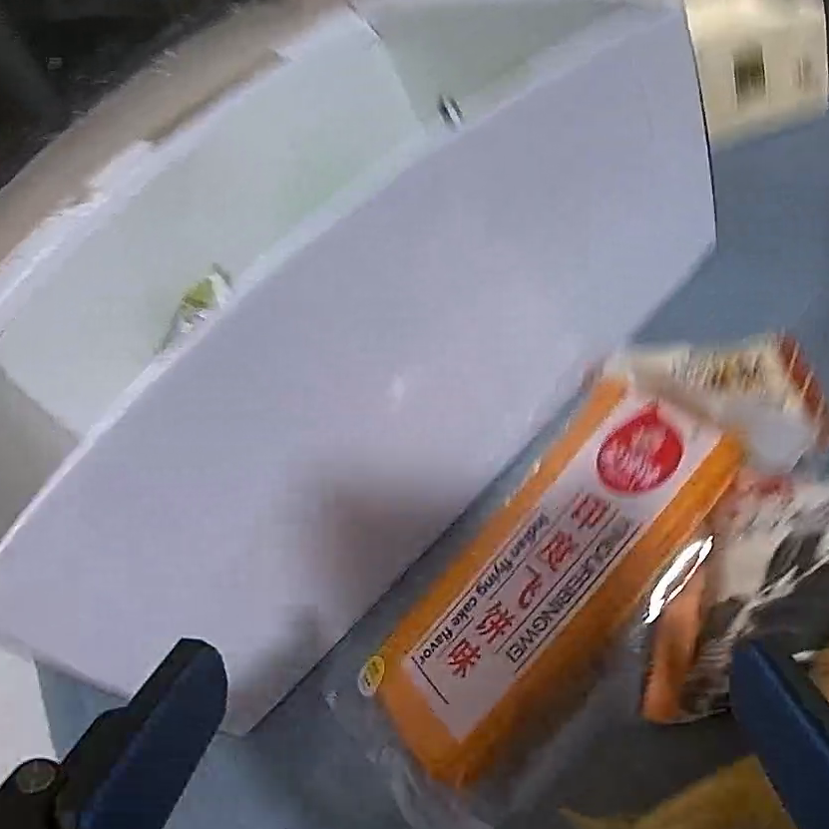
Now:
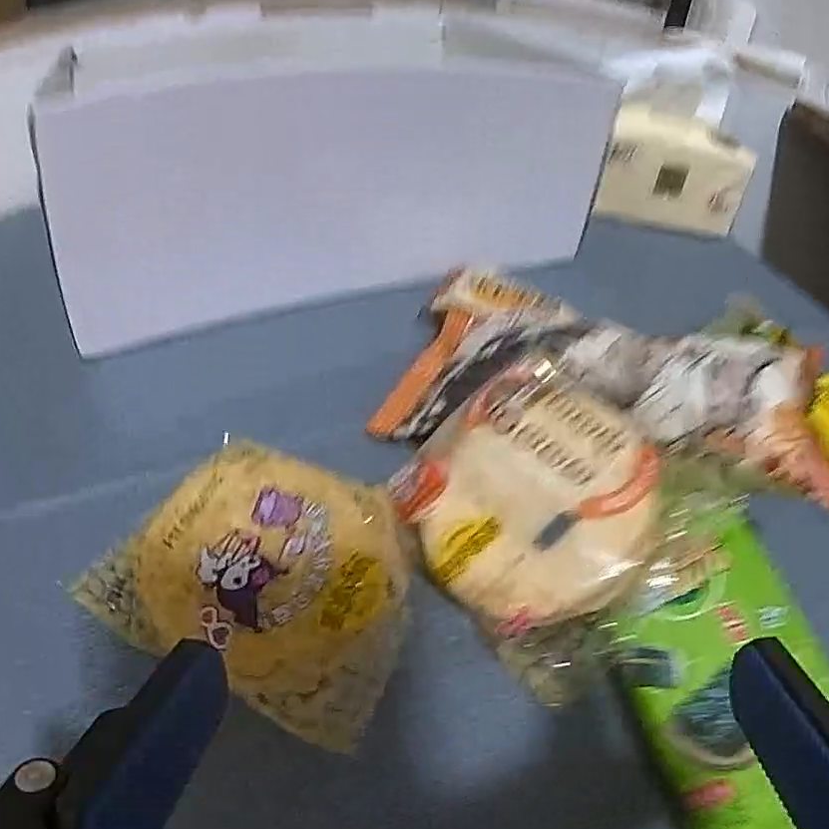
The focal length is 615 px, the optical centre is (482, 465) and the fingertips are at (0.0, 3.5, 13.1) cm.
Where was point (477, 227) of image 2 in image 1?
[601, 289]
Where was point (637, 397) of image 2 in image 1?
out of view
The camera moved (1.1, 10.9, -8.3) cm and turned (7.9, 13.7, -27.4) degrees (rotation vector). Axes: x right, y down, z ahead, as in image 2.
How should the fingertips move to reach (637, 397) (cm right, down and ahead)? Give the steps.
Same point in image 1: out of view, so can't triangulate
Estimated depth ≈ 19.3 cm
Right of the camera ≈ 5.0 cm
Down from the camera ≈ -2.2 cm
Offset = (right, down, depth) − fingertips = (5.0, -2.2, 19.3) − (0.0, 3.5, 13.1) = (5.0, -5.7, 6.2) cm
Would the fingertips close on that exact spot? no
